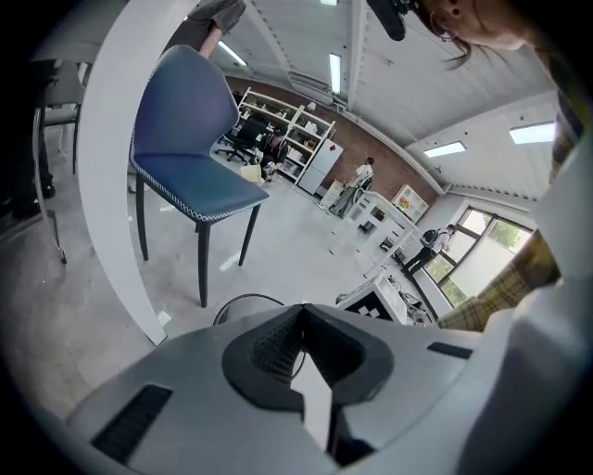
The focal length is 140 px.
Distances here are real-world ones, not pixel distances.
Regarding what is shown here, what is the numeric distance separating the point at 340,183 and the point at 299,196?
1566 mm

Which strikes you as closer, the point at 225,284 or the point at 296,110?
the point at 225,284

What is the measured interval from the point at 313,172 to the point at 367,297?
3763 mm

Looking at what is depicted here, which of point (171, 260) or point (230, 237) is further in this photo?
point (230, 237)

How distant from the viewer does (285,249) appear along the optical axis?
43.27 inches

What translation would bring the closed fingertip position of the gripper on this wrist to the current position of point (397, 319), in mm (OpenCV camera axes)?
(93, 33, 4)

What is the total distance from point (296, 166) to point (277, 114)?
1651mm

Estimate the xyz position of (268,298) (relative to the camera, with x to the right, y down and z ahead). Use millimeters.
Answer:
(-91, 185, 389)

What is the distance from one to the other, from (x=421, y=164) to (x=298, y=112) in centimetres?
370.8

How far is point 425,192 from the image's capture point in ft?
10.740

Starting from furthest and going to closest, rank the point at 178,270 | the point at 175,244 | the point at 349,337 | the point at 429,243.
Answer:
the point at 429,243 → the point at 175,244 → the point at 178,270 → the point at 349,337

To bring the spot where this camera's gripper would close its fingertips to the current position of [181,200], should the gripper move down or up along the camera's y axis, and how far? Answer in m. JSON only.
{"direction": "up", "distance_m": 0.128}

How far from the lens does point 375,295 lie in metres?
0.131

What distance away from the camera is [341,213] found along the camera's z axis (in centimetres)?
342.3

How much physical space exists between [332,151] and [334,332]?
153.22 inches

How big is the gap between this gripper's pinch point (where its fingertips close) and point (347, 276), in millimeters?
1323

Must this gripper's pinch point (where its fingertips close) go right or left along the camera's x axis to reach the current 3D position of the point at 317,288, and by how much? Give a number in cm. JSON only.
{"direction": "right", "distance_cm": 12.1}

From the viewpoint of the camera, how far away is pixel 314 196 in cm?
373.0

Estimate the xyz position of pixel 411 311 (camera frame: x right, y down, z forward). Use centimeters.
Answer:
(161.3, 107.7, 153.5)

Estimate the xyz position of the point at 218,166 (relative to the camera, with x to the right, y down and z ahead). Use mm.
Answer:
(-334, -288, 498)

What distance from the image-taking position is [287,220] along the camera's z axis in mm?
1549

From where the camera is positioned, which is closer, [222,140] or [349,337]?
[349,337]

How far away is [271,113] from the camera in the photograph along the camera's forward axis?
10.038 feet

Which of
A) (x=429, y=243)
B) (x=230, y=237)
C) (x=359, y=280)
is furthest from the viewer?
(x=429, y=243)

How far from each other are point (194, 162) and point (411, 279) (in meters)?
4.370

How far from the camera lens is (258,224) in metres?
1.150

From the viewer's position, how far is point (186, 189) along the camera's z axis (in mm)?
275
